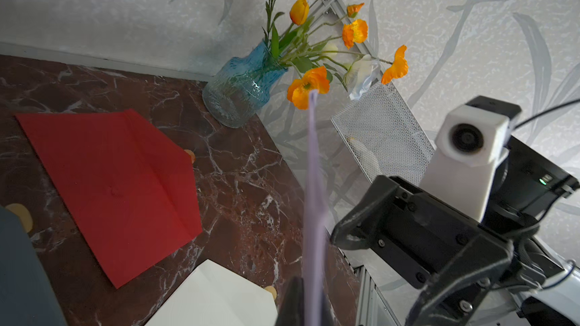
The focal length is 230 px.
[request] Does the red envelope at (119, 171) appear to the left or to the right of the white envelope at (213, 322) in the frame?
[reply] Left
[request] For reaching the white envelope at (213, 322), does the red envelope at (119, 171) go up or down in the picture?
[reply] Down
